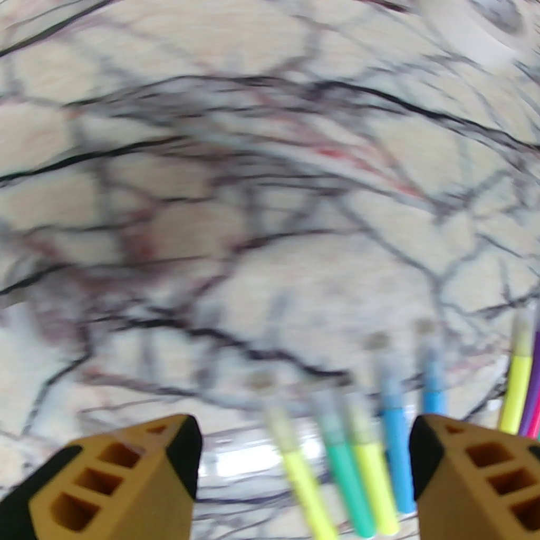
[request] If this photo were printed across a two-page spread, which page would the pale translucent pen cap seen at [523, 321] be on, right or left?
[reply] right
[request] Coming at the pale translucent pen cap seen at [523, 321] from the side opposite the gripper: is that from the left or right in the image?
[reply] right
